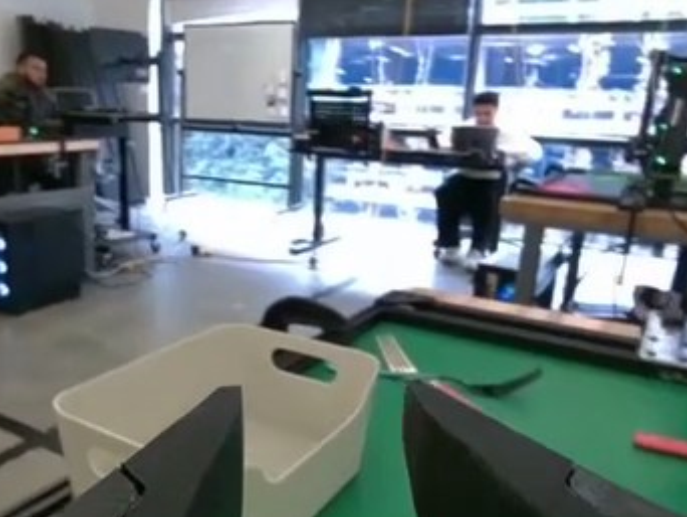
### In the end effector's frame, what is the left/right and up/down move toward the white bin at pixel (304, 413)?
20 millimeters right, then 196 millimeters down

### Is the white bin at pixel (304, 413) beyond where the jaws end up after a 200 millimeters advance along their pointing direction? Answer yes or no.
Yes

